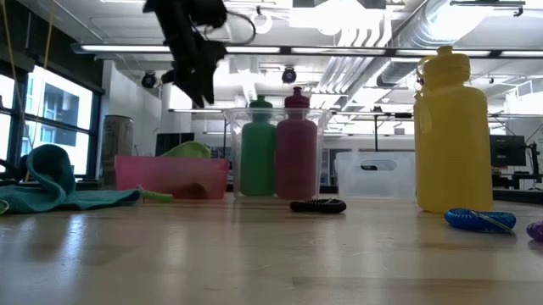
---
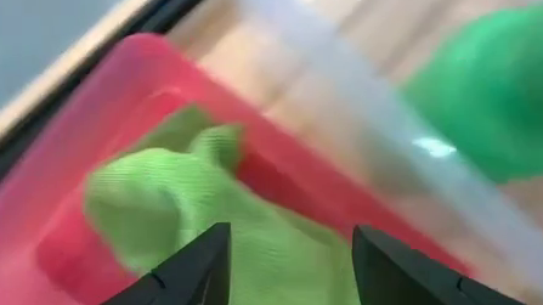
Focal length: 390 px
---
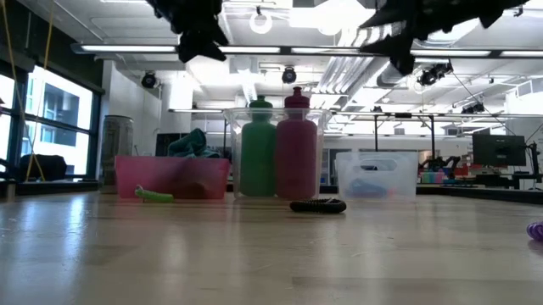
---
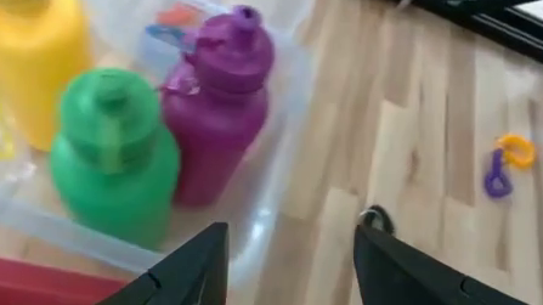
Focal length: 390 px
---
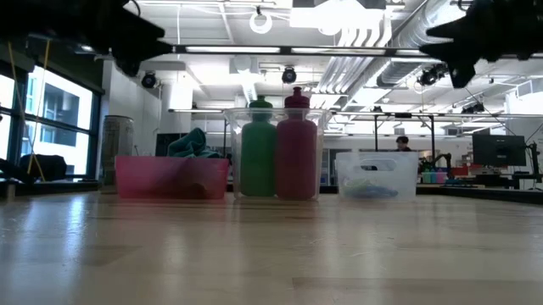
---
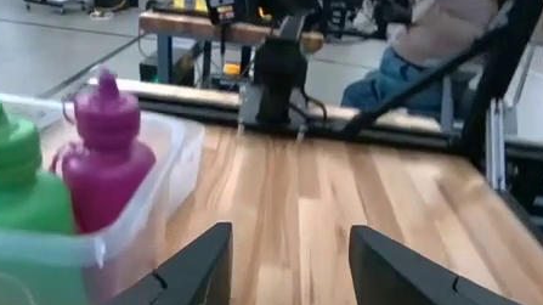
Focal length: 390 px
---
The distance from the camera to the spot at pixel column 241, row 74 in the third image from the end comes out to 21.8 centimetres.
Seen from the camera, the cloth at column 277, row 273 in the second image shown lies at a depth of 20.6 centimetres.
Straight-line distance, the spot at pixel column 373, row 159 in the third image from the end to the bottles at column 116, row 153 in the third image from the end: 33.1 centimetres.
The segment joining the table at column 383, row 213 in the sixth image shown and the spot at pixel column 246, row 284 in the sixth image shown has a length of 23.4 centimetres.
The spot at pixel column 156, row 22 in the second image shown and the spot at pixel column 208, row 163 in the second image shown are 15.1 centimetres apart.
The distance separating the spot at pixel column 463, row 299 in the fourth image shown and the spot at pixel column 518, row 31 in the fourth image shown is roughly 69.0 centimetres.
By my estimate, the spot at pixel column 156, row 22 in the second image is 28.9 centimetres from the camera.
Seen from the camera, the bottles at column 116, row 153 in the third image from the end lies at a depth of 17.6 centimetres.
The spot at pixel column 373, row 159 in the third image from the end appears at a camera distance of 45.0 centimetres.
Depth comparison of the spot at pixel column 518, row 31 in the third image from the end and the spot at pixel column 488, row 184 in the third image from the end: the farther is the spot at pixel column 518, row 31 in the third image from the end.
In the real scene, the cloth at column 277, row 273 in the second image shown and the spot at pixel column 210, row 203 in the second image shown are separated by 5.7 centimetres, point to point.
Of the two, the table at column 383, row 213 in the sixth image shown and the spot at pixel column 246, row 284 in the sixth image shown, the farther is the table at column 383, row 213 in the sixth image shown.
